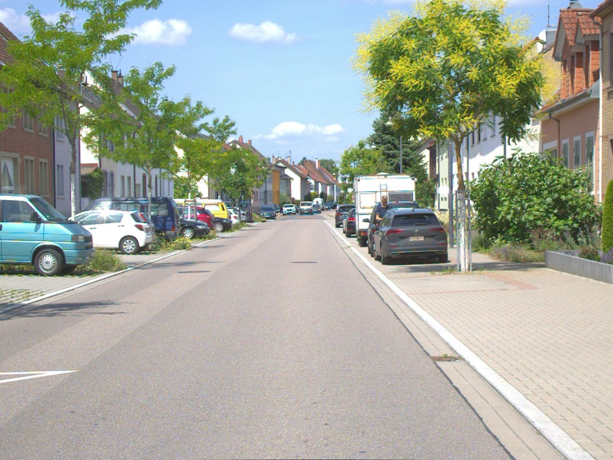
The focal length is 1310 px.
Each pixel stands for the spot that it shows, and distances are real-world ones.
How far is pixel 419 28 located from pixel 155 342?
14.9 m

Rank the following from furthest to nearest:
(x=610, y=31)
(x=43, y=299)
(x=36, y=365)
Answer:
1. (x=610, y=31)
2. (x=43, y=299)
3. (x=36, y=365)

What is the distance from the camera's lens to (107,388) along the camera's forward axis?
11.4m

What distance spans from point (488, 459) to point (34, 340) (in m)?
9.00

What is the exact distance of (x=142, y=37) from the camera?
106 feet

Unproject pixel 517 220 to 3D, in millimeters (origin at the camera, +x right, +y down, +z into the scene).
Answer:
(6256, -275, 39022)

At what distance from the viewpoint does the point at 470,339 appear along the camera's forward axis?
1527 centimetres

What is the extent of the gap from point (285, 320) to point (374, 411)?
810 centimetres

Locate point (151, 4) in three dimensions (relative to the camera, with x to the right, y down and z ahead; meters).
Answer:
(-3.92, -5.68, 33.30)

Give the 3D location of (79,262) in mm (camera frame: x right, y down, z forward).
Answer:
(-5219, 741, 30133)

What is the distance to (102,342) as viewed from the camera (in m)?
15.5

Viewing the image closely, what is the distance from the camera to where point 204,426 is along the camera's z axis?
31.0 ft

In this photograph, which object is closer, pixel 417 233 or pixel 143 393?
pixel 143 393

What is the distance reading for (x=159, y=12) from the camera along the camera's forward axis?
3360 cm

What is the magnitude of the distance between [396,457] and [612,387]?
335cm

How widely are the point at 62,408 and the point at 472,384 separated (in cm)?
357

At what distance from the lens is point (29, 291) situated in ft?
82.8

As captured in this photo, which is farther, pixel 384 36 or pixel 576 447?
pixel 384 36

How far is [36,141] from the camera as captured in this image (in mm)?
58318

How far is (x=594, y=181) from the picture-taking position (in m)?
38.9

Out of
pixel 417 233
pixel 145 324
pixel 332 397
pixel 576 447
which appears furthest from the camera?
pixel 417 233

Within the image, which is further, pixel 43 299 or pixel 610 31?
pixel 610 31

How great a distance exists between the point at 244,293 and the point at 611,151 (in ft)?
58.8
